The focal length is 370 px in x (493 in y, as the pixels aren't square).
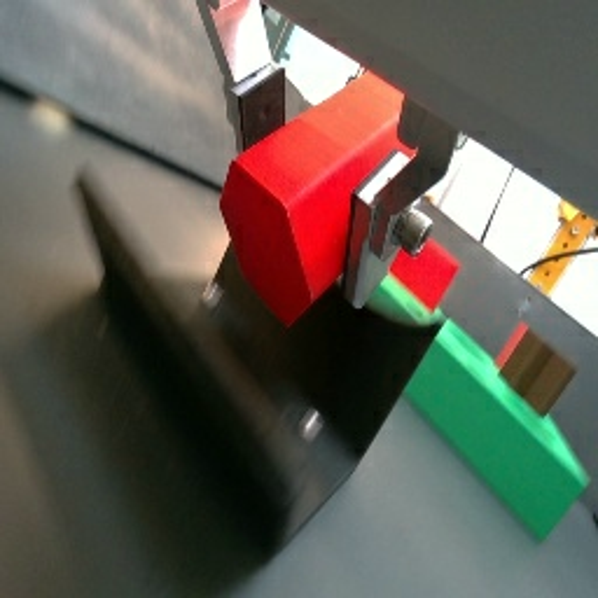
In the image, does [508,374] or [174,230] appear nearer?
[174,230]

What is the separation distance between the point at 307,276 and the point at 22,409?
0.087 metres

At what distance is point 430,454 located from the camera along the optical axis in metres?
0.268

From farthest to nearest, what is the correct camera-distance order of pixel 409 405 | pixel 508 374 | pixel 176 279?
pixel 508 374, pixel 409 405, pixel 176 279

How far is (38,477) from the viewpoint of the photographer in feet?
0.304

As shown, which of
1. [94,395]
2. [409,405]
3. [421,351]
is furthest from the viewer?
[409,405]

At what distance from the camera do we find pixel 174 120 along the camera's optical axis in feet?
1.244

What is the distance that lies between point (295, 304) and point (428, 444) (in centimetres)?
19.9

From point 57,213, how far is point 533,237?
1.575 metres

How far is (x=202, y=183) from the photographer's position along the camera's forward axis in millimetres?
419

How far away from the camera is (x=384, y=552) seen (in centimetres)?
15.7

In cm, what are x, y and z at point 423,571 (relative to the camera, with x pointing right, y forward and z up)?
(6.0, 16.5, -9.3)

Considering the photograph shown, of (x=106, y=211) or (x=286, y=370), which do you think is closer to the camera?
(x=106, y=211)

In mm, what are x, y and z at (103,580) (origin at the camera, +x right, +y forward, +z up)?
(-45, 86, -50)

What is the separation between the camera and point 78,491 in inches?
3.79

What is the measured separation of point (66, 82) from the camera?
11.11 inches

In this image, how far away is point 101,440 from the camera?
111mm

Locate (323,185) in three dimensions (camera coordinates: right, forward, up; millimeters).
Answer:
(9, 110, 26)

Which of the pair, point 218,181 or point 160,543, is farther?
point 218,181

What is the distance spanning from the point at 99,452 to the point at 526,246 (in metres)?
1.587

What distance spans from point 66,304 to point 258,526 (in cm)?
9.8

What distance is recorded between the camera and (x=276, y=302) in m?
0.135

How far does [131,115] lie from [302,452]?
0.957ft
